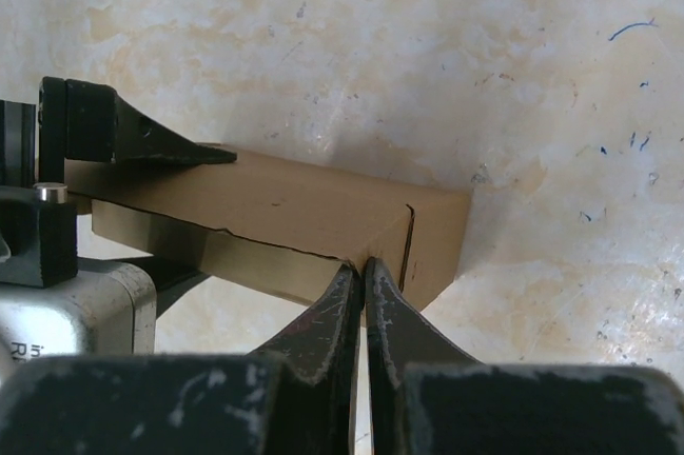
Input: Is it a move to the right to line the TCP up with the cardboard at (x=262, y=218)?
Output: No
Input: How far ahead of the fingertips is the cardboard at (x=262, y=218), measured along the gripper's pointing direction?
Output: 25 mm more.
